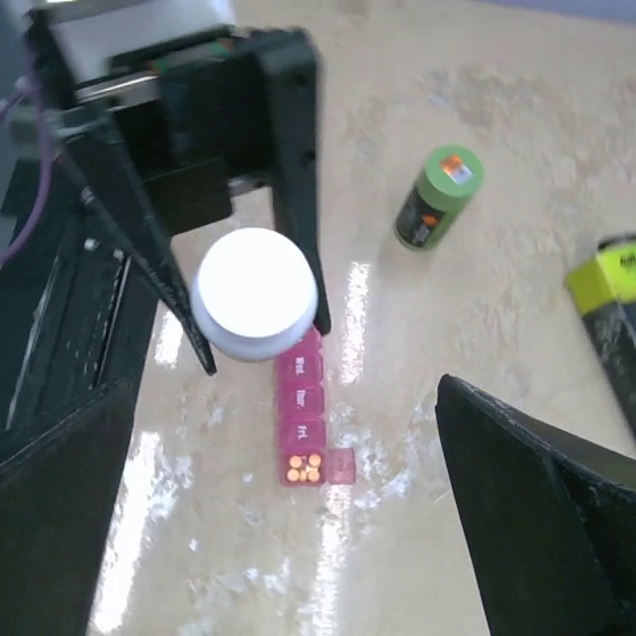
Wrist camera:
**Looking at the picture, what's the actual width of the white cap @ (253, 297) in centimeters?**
4.5cm

